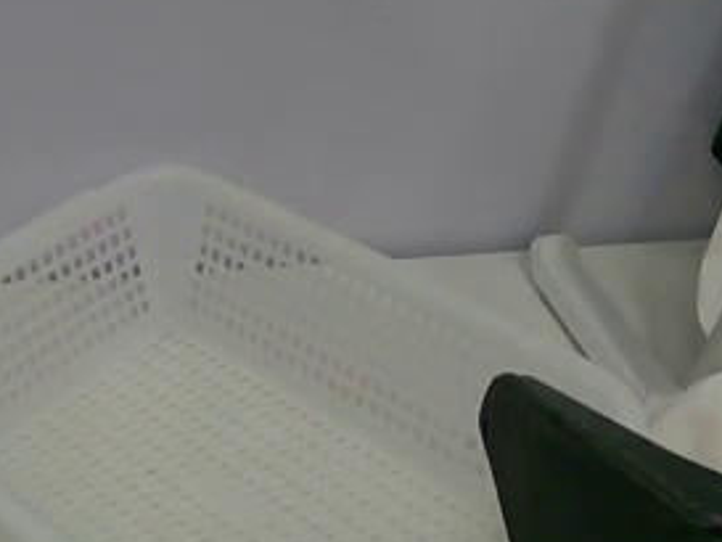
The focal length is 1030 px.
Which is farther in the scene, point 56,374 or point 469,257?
point 469,257

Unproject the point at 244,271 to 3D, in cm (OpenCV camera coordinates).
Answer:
(-7.5, 0.0, 65.2)

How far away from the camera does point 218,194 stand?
64.5cm

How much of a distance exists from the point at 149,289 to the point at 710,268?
0.355 m

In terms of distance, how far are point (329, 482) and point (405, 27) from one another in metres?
0.287

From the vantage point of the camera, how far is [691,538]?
0.095 metres

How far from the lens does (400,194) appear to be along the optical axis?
74.7cm

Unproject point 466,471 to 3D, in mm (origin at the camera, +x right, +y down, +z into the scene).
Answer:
(58, 113, 597)

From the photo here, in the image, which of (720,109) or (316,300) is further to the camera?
(720,109)

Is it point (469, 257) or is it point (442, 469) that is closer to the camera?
point (442, 469)

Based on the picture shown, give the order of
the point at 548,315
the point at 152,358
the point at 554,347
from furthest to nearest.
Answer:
1. the point at 548,315
2. the point at 152,358
3. the point at 554,347

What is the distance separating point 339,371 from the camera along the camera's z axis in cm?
63.3

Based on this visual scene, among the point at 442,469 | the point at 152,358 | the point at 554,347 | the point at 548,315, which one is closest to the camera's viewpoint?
the point at 554,347

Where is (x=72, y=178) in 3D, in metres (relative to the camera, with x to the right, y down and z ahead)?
(-0.194, -0.063, 0.678)

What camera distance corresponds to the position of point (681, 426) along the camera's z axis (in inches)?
23.80

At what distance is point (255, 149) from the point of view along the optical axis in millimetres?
697

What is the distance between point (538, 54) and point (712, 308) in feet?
0.637

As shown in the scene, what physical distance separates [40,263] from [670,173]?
0.458m

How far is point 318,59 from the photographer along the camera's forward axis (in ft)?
2.176

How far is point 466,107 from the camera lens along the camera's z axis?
2.338ft

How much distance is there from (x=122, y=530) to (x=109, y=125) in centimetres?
26.3

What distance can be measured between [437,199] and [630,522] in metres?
0.655

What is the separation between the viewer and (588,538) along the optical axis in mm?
118
